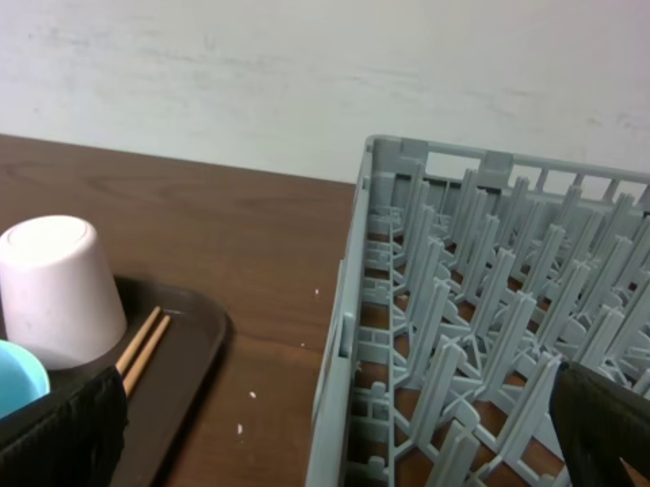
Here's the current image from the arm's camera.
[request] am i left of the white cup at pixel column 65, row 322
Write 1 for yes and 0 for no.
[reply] 0
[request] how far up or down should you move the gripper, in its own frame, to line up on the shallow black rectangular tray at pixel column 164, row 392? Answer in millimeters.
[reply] down by 138
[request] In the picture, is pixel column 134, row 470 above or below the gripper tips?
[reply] below
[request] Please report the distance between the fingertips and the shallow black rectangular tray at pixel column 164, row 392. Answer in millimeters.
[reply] 228
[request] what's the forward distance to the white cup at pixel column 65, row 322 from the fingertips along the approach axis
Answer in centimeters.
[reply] 15.8
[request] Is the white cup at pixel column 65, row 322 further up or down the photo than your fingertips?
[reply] up
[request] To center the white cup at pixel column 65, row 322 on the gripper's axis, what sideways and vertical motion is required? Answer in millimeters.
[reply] left by 168, then down by 91
